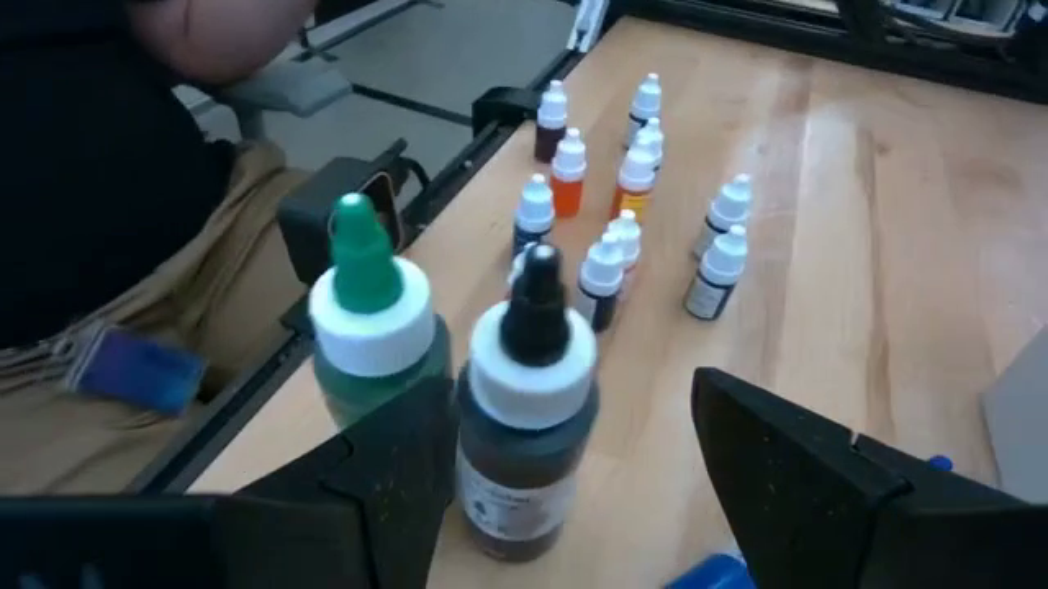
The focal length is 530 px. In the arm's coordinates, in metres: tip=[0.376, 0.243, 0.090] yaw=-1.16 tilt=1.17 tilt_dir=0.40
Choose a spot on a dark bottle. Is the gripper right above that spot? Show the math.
Dark bottle: pixel (524, 408)
Where the gripper would land: (575, 406)
Error right in the picture ≈ -0.011 m
Error up in the picture ≈ -0.003 m
Picture right, in the arm's axes = (cos(yaw), sin(yaw)) = (cos(-1.16), sin(-1.16)) = (0.399, -0.917)
Picture up, in the arm's axes = (-sin(yaw), cos(yaw)) = (0.917, 0.399)
Move = error right * picture right + error up * picture up = -0.011 * (0.399, -0.917) + (-0.003) * (0.917, 0.399) = (-0.007, 0.009) m
New position = tip + move = (0.376, 0.243) + (-0.007, 0.009) = (0.369, 0.252) m
Distance to move = sqrt((-0.007)^2 + 0.009^2) = 0.011 m
Lined up (within 0.02 m)? 0.011 < 0.02, so yes
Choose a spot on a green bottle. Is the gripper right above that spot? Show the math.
Green bottle: pixel (369, 328)
Where the gripper would land: (575, 406)
Error right in the picture ≈ -0.045 m
Error up in the picture ≈ 0.012 m
Picture right, in the arm's axes = (cos(yaw), sin(yaw)) = (cos(-1.16), sin(-1.16)) = (0.399, -0.917)
Picture up, in the arm's axes = (-sin(yaw), cos(yaw)) = (0.917, 0.399)
Move = error right * picture right + error up * picture up = -0.045 * (0.399, -0.917) + 0.012 * (0.917, 0.399) = (-0.007, 0.046) m
New position = tip + move = (0.376, 0.243) + (-0.007, 0.046) = (0.369, 0.289) m
Distance to move = sqrt((-0.007)^2 + 0.046^2) = 0.047 m
Lined up (within 0.02 m)? 0.047 >= 0.02, so no
